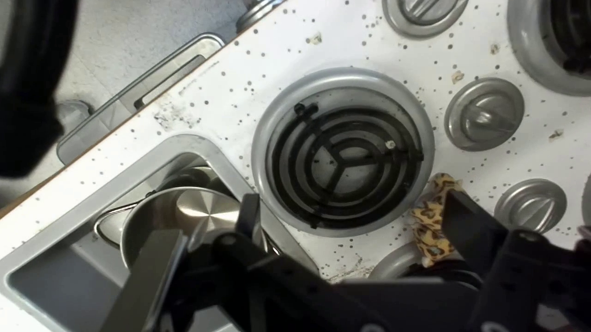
The leopard-print stuffed toy @ x=433, y=216 lies at roughly 9.3 in from the camera.
The distance from the camera to the white stove @ x=346, y=46 comes out to 9.2 in.
Relative to the camera, the point at x=51, y=187 sits at a depth of 10.9 in.
